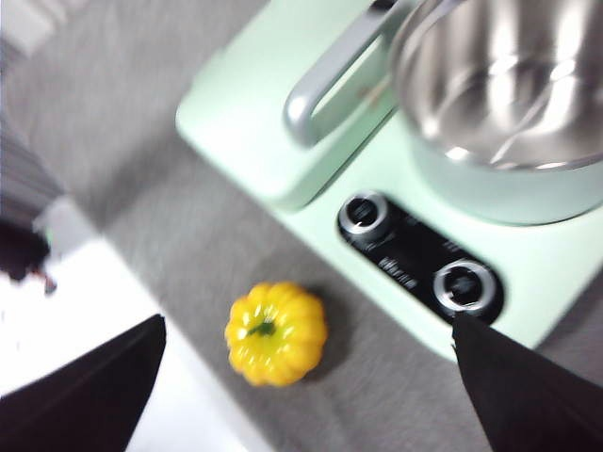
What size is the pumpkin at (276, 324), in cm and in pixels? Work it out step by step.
Real size ≈ 7.6 cm
Edge pixels: (276, 282), (276, 385)
Size in pixels = 385 - 282 = 103 px
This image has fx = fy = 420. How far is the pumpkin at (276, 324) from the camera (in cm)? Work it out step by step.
Depth = focal length × real size / size in pixels = 420 × 7.6 / 103 = 31.0 cm
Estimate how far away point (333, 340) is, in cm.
35.5
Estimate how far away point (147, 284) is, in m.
0.441
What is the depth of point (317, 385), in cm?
34.5
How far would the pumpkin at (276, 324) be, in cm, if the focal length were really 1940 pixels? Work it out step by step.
Depth = focal length × real size / size in pixels = 1940 × 7.6 / 103 = 143.1 cm
